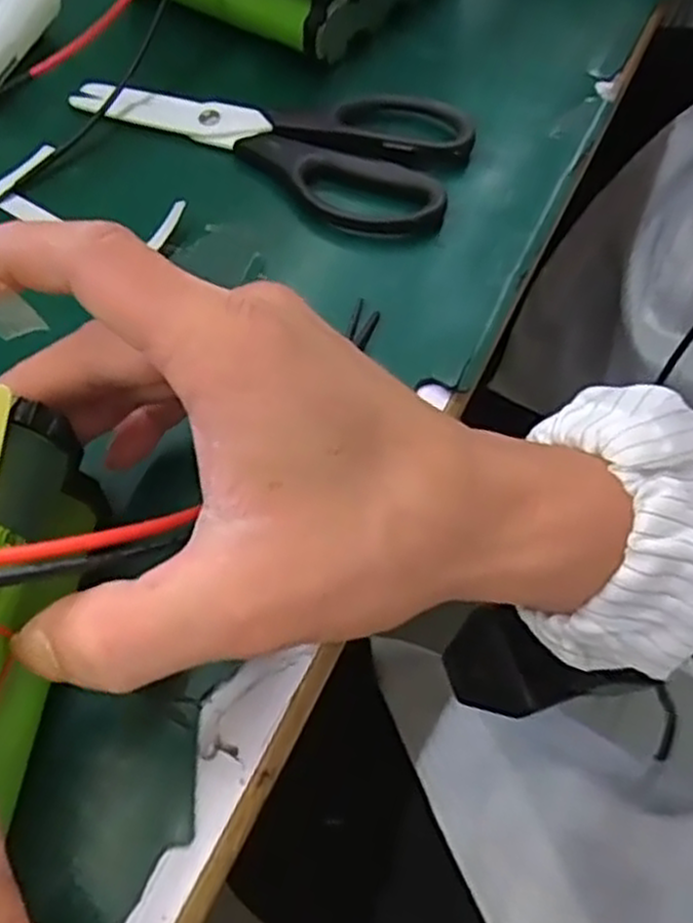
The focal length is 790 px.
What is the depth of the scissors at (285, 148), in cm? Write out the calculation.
Edge pixels: (76, 110), (474, 128)
True span across the view ≈ 18.5 cm
Span in pixels = √((474 − 76)² + (128 − 110)²) = 398 px
Depth = focal length × true span ÷ span in pixels = 790 × 18.5 ÷ 398 = 36.7 cm
